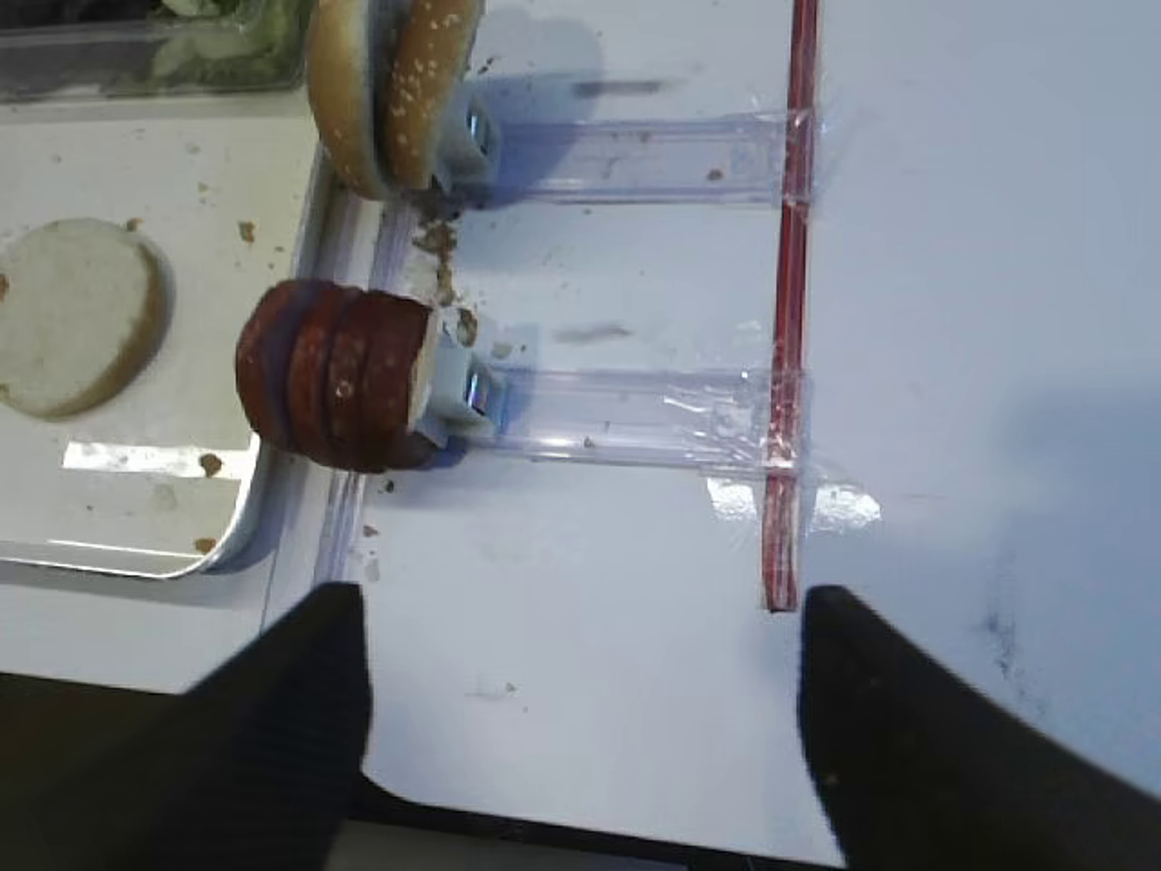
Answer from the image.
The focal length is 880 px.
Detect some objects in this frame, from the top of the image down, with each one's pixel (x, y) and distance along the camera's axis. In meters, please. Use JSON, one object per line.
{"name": "sesame burger bun", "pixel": [351, 44], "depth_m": 0.285}
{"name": "sesame burger bun", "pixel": [434, 46], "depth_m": 0.290}
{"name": "clear plastic lettuce container", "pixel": [48, 48], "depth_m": 0.395}
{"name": "clear plastic strip", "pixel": [731, 158], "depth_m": 0.357}
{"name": "round white bread slice", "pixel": [82, 303], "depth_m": 0.377}
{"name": "brown sausage slice", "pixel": [401, 331], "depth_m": 0.301}
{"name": "brown sausage slice", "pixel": [265, 345], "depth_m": 0.288}
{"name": "brown sausage slice", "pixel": [307, 378], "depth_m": 0.292}
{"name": "clear plastic strip", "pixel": [706, 423], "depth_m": 0.327}
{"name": "white metal tray", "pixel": [164, 478], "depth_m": 0.360}
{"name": "red strip", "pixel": [780, 508], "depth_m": 0.313}

